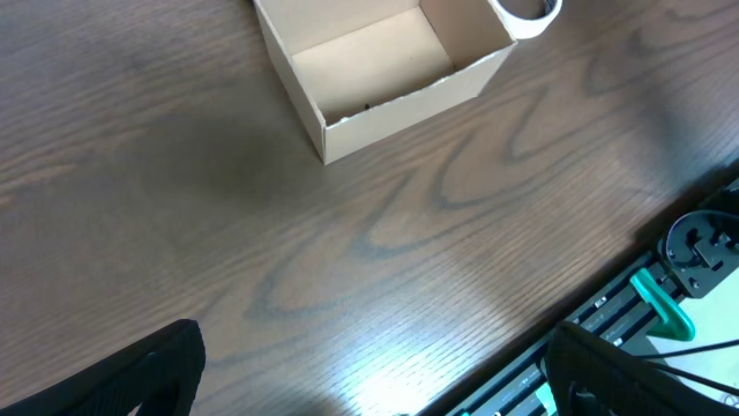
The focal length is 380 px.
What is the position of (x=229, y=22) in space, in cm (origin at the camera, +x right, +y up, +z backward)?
(-16.0, 20.6, -41.1)

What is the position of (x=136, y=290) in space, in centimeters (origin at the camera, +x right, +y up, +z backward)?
(-22.1, -7.6, -34.7)

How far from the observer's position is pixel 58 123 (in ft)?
1.22

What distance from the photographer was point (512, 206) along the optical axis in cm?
40.0

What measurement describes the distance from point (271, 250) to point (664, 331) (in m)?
0.40

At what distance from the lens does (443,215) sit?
39.1cm

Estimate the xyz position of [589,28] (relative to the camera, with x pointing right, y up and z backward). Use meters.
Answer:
(0.266, 0.223, -0.458)

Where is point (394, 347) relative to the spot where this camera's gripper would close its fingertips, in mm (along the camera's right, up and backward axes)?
(21, -99, -264)

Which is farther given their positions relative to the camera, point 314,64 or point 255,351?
point 314,64

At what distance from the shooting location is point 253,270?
0.36 metres

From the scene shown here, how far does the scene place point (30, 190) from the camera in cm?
35.6

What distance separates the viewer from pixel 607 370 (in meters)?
0.07

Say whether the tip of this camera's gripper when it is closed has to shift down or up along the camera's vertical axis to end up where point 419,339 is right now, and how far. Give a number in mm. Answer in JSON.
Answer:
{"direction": "down", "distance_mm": 92}

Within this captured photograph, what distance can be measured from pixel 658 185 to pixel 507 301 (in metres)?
0.23

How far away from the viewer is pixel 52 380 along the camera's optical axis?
0.33 metres

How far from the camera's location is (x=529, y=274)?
1.270 ft

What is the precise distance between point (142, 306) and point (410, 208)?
0.27 metres

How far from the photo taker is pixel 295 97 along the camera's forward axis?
36.4 centimetres

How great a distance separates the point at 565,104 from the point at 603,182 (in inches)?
3.88

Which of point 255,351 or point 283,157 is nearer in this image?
point 255,351

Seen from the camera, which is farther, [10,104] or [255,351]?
[10,104]

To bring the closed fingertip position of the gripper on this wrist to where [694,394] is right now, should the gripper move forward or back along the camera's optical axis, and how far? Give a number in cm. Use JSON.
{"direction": "back", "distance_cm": 3.5}

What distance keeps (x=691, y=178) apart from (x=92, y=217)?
64.2 cm

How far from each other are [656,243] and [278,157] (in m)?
0.41

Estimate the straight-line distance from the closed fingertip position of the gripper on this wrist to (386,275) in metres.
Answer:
0.28
